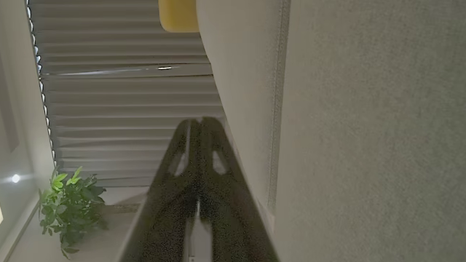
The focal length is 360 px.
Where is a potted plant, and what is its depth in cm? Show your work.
Pixel: (69, 207)
Endpoints: (42, 230), (99, 185)
Size in the image = √((99 − 42)² + (230 − 185)²) = 73 px
Actual size ≈ 77.0 cm
Depth = focal length × actual size ÷ size in the image = 360 × 77.0 ÷ 73 = 379.7 cm
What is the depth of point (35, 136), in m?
4.136
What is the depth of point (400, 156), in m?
0.188
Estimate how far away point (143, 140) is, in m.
4.268
